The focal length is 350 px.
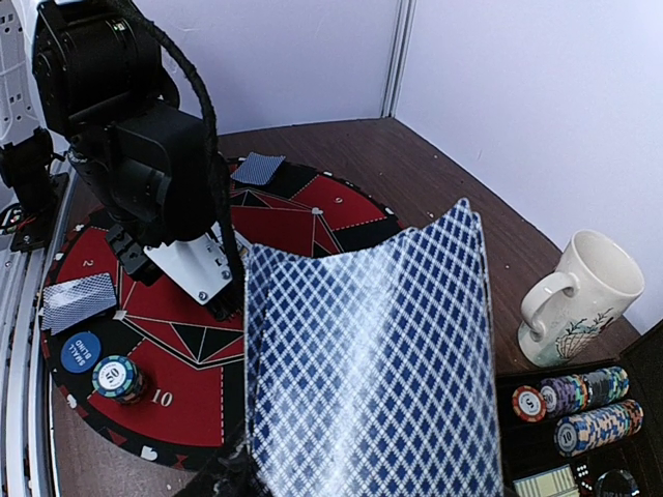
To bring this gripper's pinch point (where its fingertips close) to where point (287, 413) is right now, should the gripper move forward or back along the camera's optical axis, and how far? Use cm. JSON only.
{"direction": "back", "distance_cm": 1.7}

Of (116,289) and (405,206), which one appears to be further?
(405,206)

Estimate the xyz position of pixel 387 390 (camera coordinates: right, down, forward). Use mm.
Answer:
(11, 31, 70)

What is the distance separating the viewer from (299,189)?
52.2 centimetres

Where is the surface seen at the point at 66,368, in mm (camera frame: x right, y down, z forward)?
(-263, 120, 259)

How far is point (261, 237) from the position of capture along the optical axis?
0.435 meters

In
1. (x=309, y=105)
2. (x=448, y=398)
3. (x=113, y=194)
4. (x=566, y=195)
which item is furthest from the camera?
(x=309, y=105)

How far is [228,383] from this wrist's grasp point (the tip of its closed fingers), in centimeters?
22.9

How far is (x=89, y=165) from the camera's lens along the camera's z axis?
187 millimetres

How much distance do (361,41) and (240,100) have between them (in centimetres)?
30.3

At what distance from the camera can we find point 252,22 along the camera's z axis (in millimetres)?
585

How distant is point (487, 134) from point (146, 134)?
602 millimetres

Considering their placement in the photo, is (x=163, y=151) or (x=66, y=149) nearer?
(x=163, y=151)

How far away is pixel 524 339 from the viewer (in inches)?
13.42

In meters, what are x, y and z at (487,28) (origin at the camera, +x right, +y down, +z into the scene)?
(0.277, -0.398, 0.519)

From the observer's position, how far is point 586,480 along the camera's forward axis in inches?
8.31

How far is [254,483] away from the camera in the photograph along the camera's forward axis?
0.226 ft

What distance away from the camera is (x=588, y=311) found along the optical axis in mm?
257

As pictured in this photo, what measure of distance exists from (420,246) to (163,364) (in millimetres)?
297

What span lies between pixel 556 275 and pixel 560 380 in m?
0.106

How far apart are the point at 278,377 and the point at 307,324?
0.050 feet

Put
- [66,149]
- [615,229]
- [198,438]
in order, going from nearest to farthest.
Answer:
[198,438]
[615,229]
[66,149]

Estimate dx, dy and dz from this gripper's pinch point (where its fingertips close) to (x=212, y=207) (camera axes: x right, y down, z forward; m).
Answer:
(-0.077, -0.078, 0.114)

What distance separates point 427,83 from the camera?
70.6 centimetres

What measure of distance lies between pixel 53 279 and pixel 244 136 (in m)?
0.443

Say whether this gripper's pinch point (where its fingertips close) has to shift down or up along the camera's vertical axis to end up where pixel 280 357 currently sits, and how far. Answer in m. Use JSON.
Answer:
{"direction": "up", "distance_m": 0.027}

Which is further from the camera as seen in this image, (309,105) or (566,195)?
(309,105)
